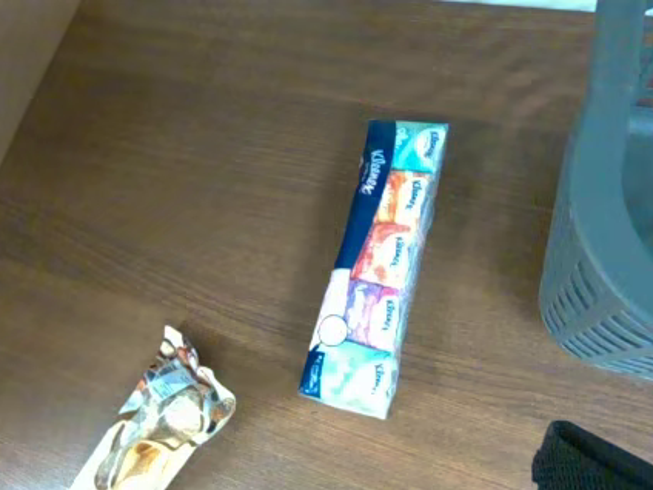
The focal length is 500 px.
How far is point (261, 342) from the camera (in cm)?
49.7
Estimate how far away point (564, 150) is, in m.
0.485
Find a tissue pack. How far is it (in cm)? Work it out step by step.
Position in the image: (376, 278)
Opposite edges: (342, 408), (410, 122)
Span in the image = √((410 - 342)² + (408 - 122)²) = 294 px
Actual span ≈ 26.6 cm
Distance = focal length × actual span / span in the image = 500 × 26.6 / 294 = 45.2 cm
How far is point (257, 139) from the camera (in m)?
0.569
